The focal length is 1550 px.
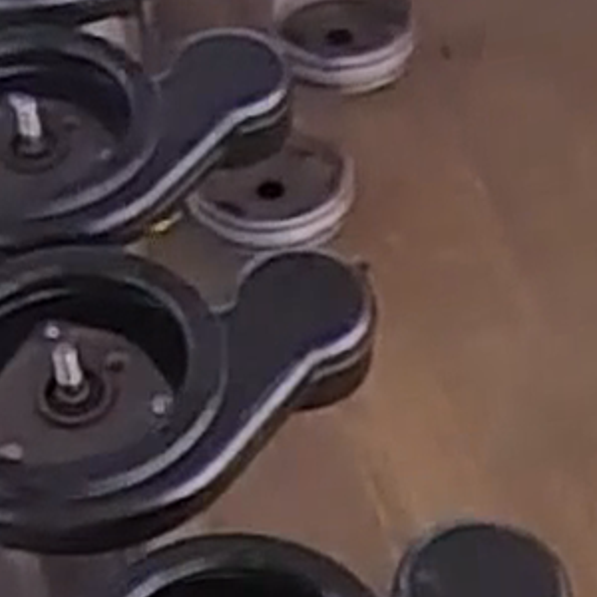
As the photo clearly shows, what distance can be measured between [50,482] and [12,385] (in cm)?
5.6

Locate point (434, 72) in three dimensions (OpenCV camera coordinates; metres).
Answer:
(0.081, -0.134, 0.933)

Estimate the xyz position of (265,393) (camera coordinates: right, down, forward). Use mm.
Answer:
(-11, 33, 535)

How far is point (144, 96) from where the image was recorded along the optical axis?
64.9 cm

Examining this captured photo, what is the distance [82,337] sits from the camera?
0.572m

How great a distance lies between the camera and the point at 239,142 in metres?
0.636

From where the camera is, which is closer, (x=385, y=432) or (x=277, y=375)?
(x=277, y=375)

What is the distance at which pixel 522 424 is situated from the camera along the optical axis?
29.90 inches

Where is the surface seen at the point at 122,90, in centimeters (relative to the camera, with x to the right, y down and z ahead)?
(-7.4, -8.7, 64.9)

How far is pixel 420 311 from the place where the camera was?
32.40 inches

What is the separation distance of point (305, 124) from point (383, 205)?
6.2cm

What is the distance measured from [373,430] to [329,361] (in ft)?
0.680

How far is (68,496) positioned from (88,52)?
22.2cm

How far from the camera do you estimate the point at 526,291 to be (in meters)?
0.829

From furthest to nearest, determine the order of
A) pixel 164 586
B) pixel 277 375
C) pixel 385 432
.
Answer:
pixel 385 432, pixel 277 375, pixel 164 586

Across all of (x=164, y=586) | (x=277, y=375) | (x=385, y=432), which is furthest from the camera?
(x=385, y=432)

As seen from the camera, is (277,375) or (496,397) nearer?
(277,375)

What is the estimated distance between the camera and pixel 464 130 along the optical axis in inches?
35.18

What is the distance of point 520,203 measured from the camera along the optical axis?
0.870 metres

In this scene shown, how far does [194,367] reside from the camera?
1.790ft

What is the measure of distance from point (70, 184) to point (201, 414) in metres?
0.138

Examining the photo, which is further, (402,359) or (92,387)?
(402,359)

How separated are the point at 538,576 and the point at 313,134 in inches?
16.23
